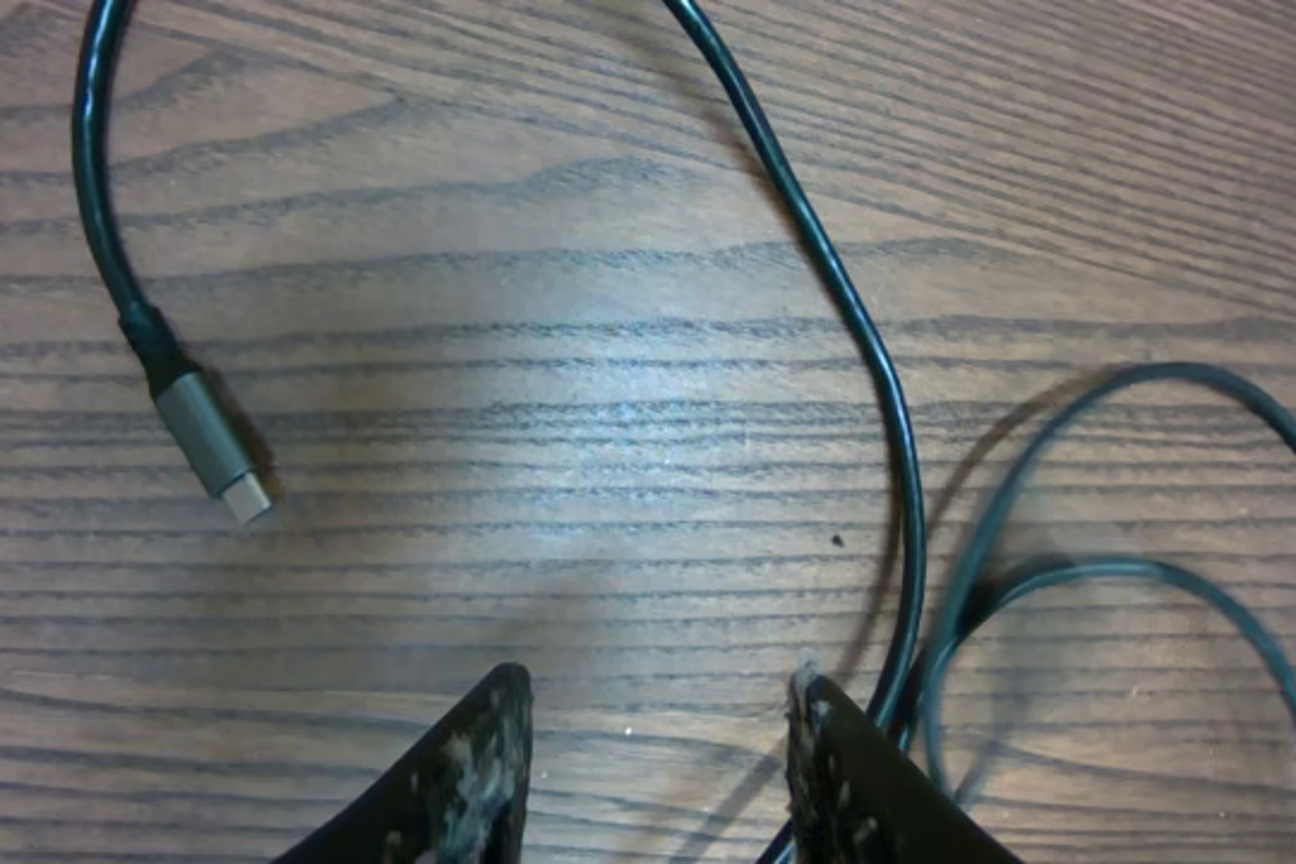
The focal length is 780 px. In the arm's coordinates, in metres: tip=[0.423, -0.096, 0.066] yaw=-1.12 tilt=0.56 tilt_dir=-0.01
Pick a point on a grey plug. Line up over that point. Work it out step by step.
Grey plug: pixel (217, 452)
Spot straight below the gripper: (573, 606)
Offset right in the picture: about -0.066 m
Offset up in the picture: about 0.031 m
Picture right, in the arm's axes = (cos(yaw), sin(yaw)) = (cos(-1.12), sin(-1.12)) = (0.436, -0.900)
Picture up, in the arm's axes = (-sin(yaw), cos(yaw)) = (0.900, 0.436)
Move = offset right * picture right + offset up * picture up = -0.066 * (0.436, -0.900) + 0.031 * (0.900, 0.436) = (-0.001, 0.073) m
Target = tip + move = (0.423, -0.096) + (-0.001, 0.073) = (0.422, -0.023) m
Length of the move = sqrt((-0.001)^2 + 0.073^2) = 0.073 m
Lined up before the move (within 0.02 m)? 0.073 >= 0.02, so no
